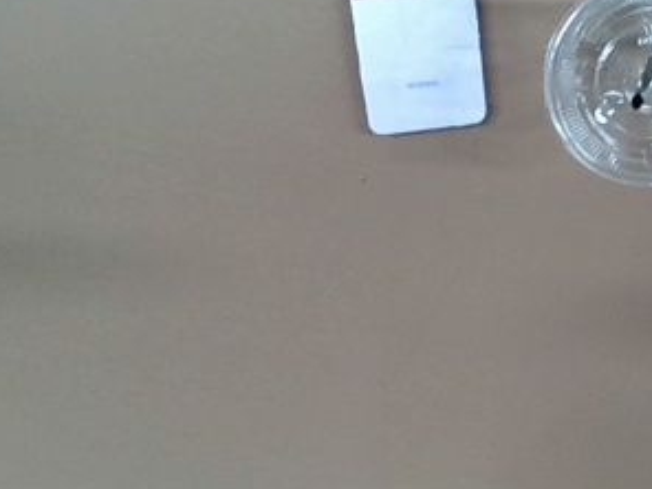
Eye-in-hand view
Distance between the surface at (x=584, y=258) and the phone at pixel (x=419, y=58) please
172mm

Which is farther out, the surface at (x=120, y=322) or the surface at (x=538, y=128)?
the surface at (x=120, y=322)

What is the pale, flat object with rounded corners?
It looks like a phone lying with its back facing up.

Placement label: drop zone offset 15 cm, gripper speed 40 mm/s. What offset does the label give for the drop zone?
The drop zone offset is 15 cm.

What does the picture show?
It shows a mostly empty brownish-grey surface seen from above, with part of a pale phone at the top and part of a clear round cup or lid at the upper right.

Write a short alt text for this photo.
A pale phone and a clear round plastic item lie near the top of a plain brownish surface.

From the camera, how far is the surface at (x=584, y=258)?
553mm

